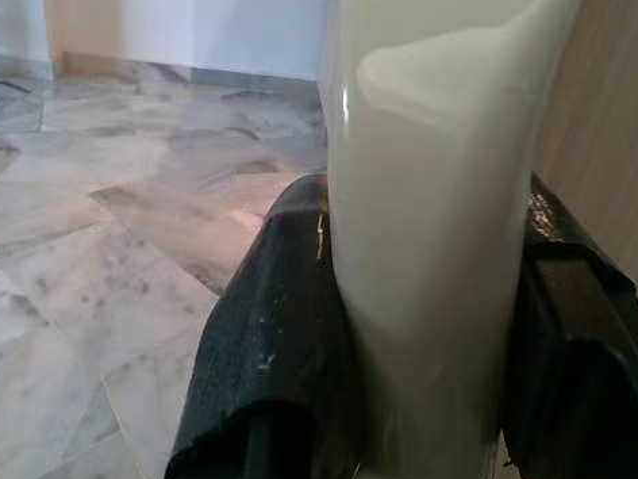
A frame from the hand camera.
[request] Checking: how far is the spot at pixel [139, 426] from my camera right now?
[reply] 95.6 centimeters.
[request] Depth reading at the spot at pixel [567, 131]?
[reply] 54.8 centimeters.
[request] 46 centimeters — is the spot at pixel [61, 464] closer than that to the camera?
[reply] No.
